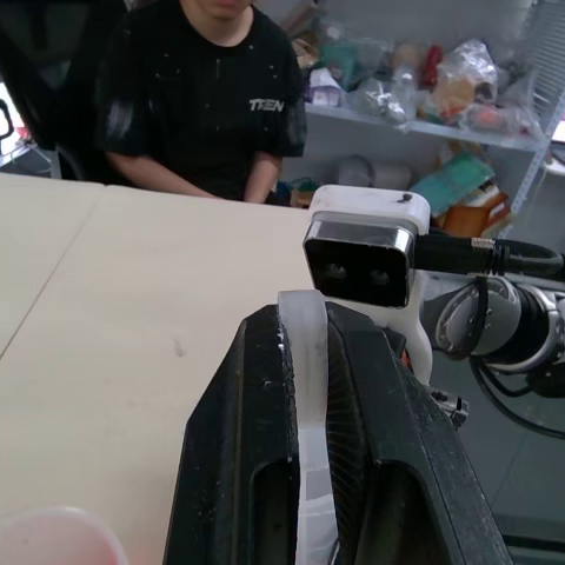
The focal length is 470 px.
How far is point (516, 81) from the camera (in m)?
1.389
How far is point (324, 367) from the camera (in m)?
0.088
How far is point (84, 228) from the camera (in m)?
0.571
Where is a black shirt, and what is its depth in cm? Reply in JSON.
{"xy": [195, 105], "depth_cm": 94.4}
